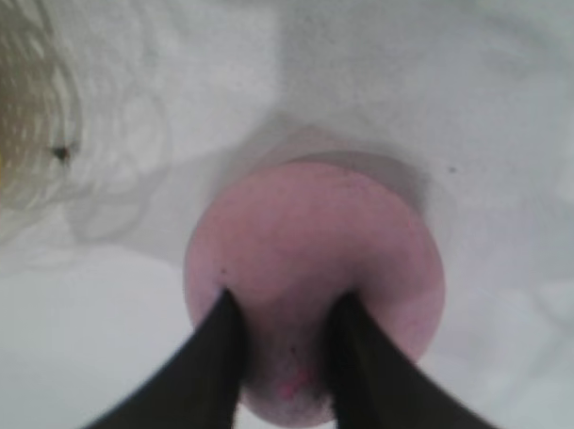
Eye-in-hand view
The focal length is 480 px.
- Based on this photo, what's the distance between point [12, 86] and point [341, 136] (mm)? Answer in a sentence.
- That's roughly 98 mm.
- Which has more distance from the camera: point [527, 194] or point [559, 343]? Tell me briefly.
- Looks like point [559, 343].
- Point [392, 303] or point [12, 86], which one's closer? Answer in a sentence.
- Point [392, 303] is nearer the lens.
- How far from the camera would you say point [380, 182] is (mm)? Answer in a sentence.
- I'd say 141 mm.
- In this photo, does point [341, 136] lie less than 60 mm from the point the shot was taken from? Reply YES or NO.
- NO
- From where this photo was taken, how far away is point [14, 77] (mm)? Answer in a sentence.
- The camera is 143 mm from point [14, 77].
